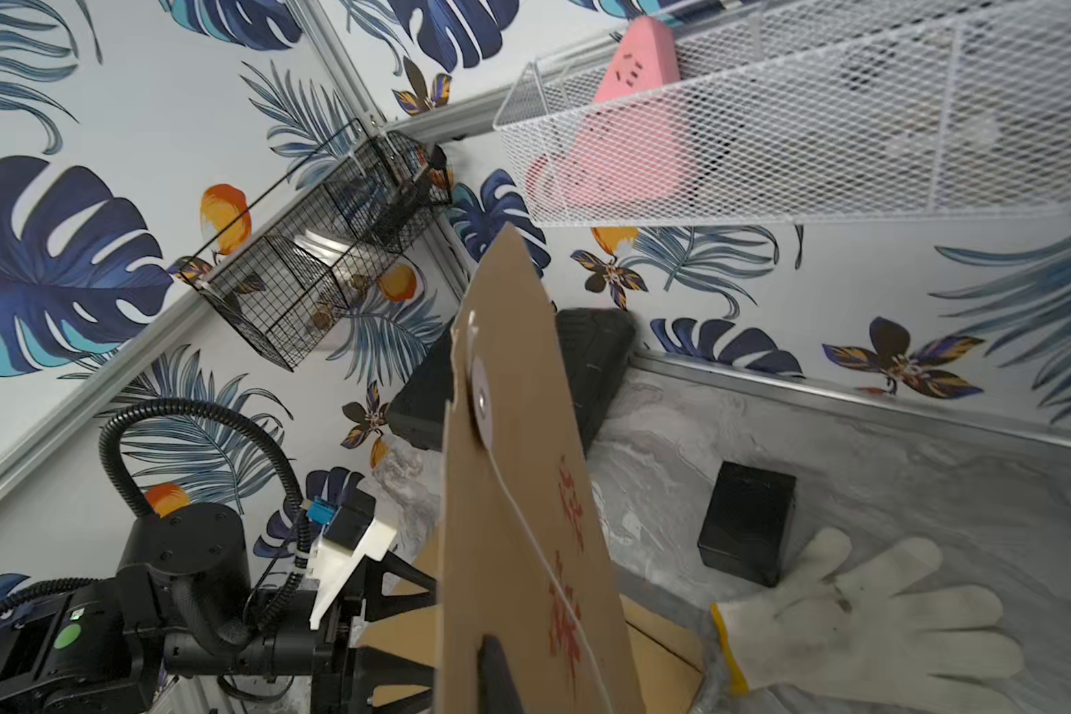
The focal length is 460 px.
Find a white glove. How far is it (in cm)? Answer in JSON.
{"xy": [843, 638], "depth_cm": 40.8}
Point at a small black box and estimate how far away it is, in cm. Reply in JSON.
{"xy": [747, 515], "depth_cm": 46.9}
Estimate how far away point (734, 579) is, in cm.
47.9
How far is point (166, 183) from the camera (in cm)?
60.2
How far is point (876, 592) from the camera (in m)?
0.418
